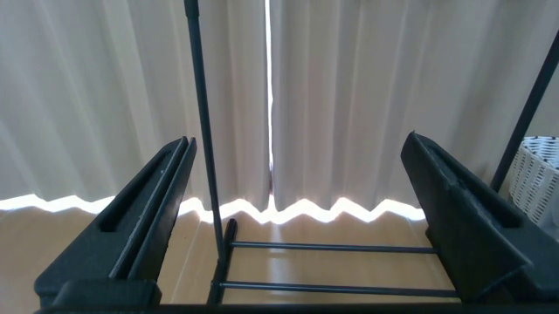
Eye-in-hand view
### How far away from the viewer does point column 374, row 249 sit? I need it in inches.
37.4 inches

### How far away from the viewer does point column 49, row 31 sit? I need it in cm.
84.3 centimeters

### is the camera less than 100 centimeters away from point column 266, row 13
Yes

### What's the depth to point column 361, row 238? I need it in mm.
1009 millimeters

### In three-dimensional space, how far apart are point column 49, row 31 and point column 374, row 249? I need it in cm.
121.8 centimeters

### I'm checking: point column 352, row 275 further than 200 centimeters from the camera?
No

